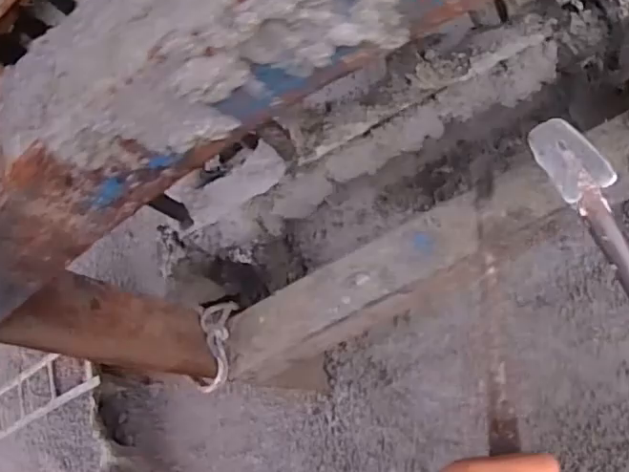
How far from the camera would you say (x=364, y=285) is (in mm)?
463

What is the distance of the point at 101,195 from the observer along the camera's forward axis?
0.765 ft

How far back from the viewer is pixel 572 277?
0.592 metres

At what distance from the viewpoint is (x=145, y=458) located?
82.0 cm

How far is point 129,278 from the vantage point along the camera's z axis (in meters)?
0.985

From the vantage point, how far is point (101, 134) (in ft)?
0.667

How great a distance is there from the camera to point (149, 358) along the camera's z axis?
1.392ft

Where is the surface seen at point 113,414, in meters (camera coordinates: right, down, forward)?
(-0.325, 0.262, 0.835)

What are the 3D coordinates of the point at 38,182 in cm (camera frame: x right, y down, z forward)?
(-11.2, -2.0, 21.4)

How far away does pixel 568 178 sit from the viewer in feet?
0.948

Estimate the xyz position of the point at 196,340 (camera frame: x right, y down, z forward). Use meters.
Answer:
(-0.103, 0.085, 0.485)

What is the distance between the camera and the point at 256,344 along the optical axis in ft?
1.632
